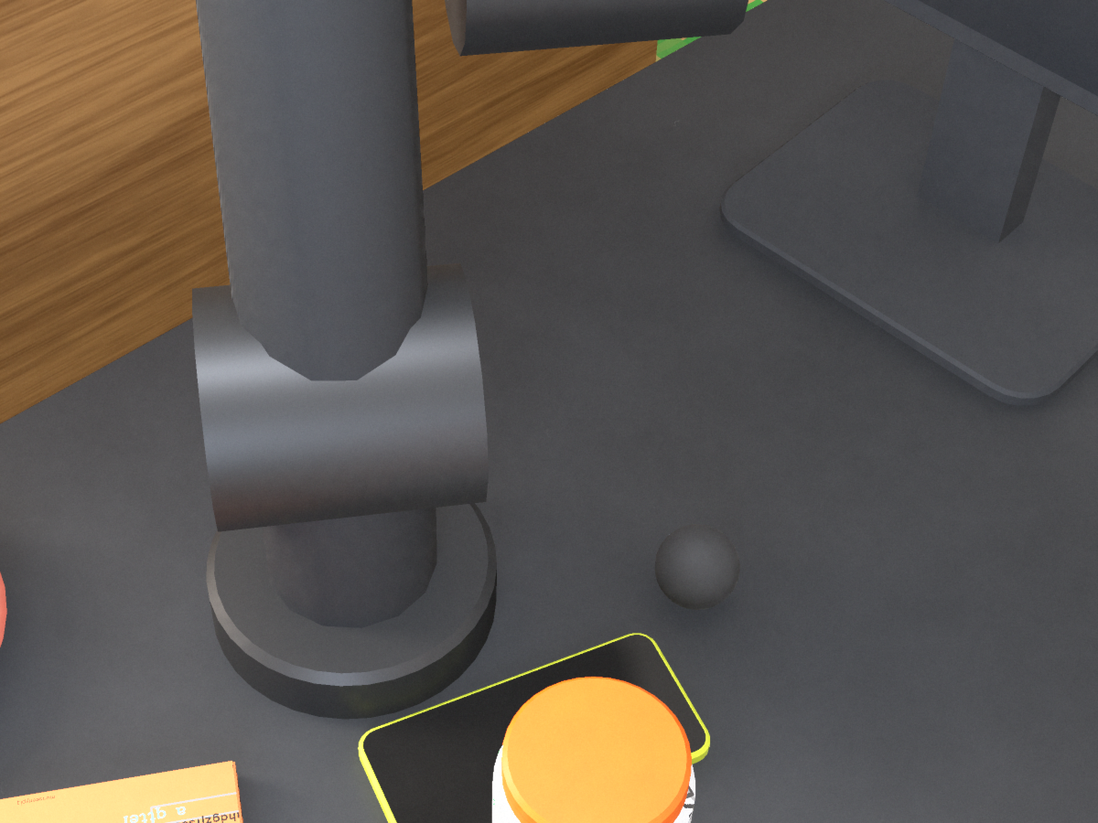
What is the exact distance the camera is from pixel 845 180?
43.21 inches

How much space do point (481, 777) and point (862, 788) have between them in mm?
168

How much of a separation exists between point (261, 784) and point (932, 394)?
402 millimetres

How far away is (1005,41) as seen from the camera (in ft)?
3.186

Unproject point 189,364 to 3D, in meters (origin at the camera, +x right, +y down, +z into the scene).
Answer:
(-0.186, -0.024, 1.003)

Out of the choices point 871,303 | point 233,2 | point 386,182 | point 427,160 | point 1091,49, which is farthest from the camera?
point 427,160

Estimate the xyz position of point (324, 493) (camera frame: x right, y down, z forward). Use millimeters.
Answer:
(-89, 32, 763)

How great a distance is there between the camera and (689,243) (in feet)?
3.524

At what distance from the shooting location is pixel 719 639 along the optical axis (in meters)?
0.901

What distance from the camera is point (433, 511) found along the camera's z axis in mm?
847

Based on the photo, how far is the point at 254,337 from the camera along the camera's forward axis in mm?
751

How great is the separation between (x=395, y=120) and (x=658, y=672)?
30.2cm

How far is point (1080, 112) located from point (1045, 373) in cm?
22.9

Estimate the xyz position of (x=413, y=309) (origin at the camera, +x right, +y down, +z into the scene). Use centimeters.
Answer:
(-5.3, -4.0, 75.4)

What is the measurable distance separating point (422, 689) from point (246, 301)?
0.695ft

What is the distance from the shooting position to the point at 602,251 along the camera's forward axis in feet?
3.504

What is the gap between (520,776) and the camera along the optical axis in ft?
2.282

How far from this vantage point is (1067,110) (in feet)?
3.805

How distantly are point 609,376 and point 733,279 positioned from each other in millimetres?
101

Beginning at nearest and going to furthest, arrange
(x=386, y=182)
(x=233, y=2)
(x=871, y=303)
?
(x=233, y=2) < (x=386, y=182) < (x=871, y=303)

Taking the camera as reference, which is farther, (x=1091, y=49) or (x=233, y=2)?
(x=1091, y=49)

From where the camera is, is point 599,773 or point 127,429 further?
point 127,429
